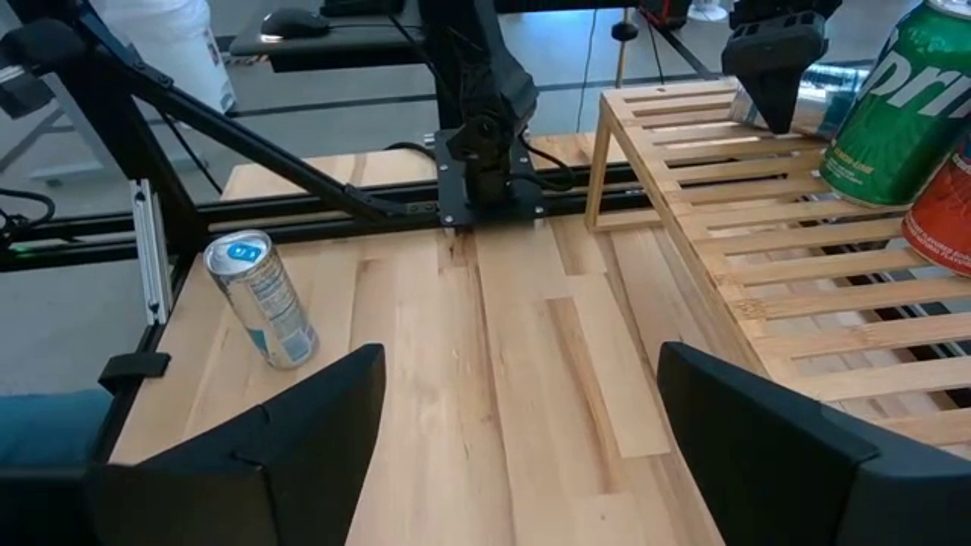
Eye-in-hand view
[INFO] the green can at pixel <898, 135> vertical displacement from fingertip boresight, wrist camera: Up: 31 millimetres
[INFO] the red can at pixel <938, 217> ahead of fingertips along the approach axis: 185 millimetres
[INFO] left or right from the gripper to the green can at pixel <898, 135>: Right
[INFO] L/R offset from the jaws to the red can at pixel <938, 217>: Right: 259 millimetres
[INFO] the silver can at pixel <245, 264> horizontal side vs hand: Left
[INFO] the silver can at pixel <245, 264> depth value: 377 millimetres
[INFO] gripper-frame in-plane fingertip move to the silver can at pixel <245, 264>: Left: 192 millimetres and down: 69 millimetres
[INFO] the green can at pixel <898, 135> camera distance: 299 millimetres
